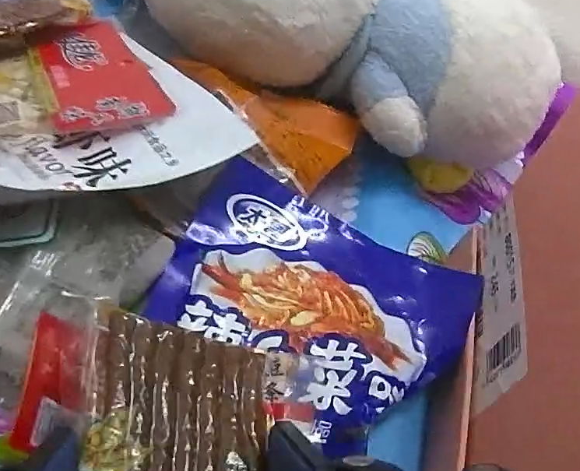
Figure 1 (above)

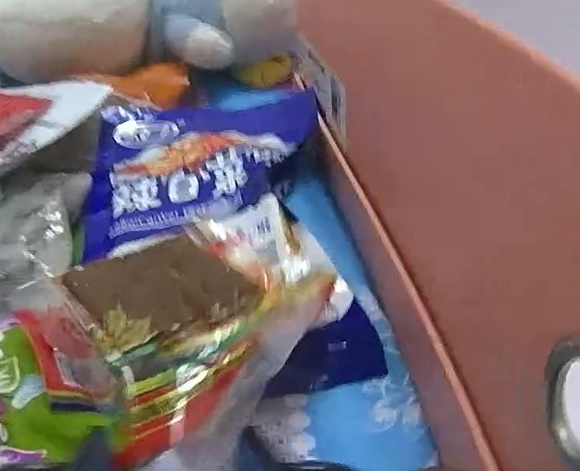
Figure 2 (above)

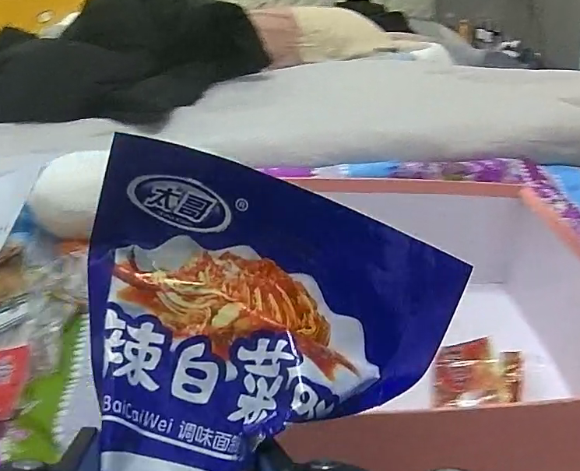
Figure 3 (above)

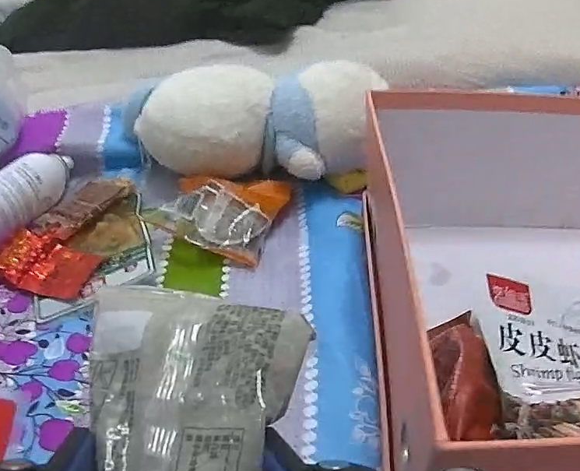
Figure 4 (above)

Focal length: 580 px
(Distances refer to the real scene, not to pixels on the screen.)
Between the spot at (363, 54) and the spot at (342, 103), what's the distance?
0.222m

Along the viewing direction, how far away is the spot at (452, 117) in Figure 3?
0.899m

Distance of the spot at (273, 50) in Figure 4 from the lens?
0.734m

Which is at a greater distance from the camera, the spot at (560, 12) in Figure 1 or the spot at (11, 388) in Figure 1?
the spot at (560, 12) in Figure 1

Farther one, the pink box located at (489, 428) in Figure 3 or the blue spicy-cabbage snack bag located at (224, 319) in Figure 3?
the pink box

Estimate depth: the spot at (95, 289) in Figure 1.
0.182m

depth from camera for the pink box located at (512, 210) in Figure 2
0.121m

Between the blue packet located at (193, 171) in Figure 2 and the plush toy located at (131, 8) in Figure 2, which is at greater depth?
the plush toy

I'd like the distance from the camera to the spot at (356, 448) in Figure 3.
0.288m

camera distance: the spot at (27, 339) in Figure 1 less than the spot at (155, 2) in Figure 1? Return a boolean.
true

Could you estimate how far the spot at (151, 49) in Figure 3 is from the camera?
1.015m

